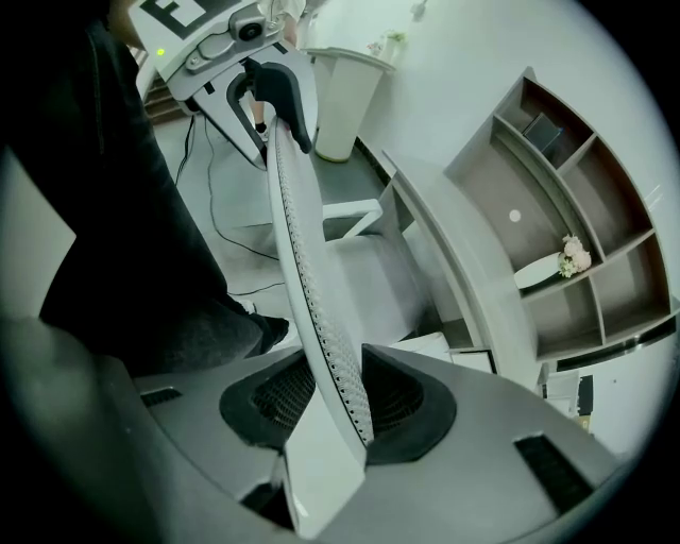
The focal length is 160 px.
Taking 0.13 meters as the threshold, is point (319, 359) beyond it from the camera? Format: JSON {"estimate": false}
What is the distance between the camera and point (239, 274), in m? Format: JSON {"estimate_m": 0.813}
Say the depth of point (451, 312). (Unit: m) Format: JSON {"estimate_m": 0.716}
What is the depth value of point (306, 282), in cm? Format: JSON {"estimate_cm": 9.3}
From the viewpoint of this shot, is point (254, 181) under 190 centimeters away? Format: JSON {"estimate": true}
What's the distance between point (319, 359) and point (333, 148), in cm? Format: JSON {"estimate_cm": 132.1}
